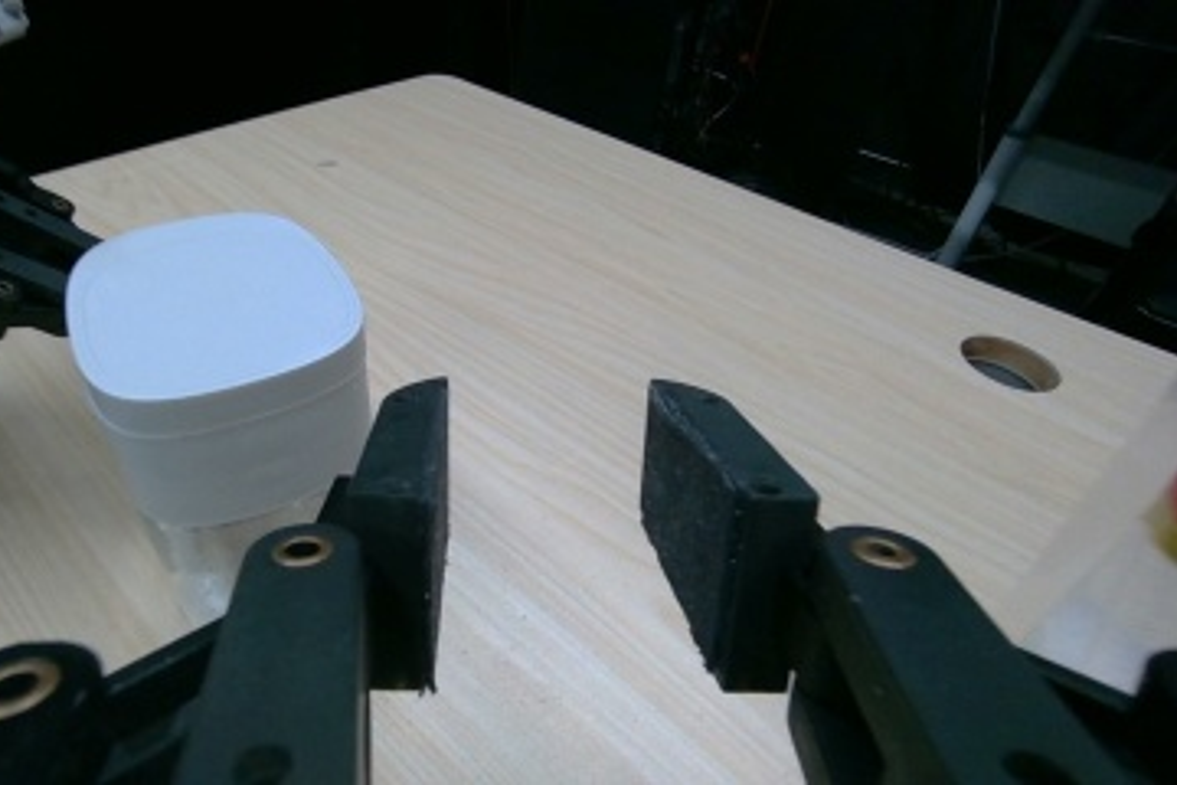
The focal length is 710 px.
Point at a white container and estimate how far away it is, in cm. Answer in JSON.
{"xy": [214, 305], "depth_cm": 19.5}
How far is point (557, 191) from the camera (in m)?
0.52
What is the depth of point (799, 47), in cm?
170.7
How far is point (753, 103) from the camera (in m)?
1.89
